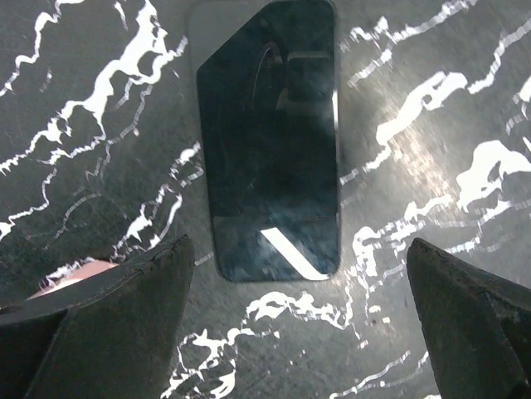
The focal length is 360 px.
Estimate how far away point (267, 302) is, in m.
0.224
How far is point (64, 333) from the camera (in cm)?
7.0
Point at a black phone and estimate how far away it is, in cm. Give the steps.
Pixel: (265, 76)
Edge pixels: (202, 142), (337, 139)
Span in pixels = √((337 − 202)² + (142 − 139)²) = 135 px
Actual span ≈ 7.0 cm
Distance = focal length × actual span / span in pixels = 360 × 7.0 / 135 = 18.7 cm
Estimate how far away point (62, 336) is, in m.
0.069
